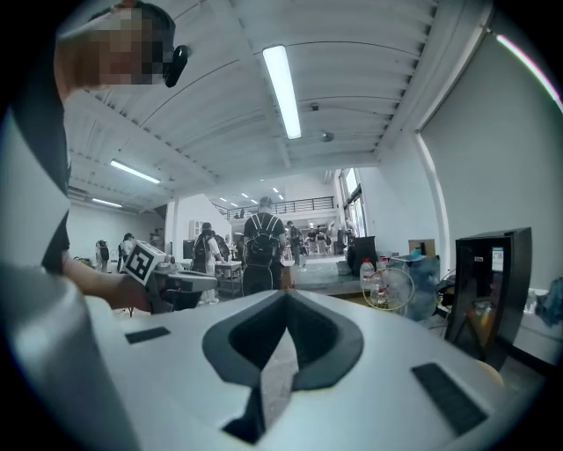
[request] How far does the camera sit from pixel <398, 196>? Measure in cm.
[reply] The depth of pixel <398, 196> is 196.5 centimetres.
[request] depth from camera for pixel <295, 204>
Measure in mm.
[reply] In camera coordinates, pixel <295, 204> has a depth of 6613 millimetres.
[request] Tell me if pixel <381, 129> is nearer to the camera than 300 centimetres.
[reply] Yes.
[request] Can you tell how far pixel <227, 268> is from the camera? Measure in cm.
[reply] The distance from the camera to pixel <227, 268> is 248.8 centimetres.
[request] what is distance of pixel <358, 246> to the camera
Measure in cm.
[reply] Pixel <358, 246> sits 267.5 centimetres from the camera.
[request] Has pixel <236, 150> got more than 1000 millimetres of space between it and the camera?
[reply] Yes.
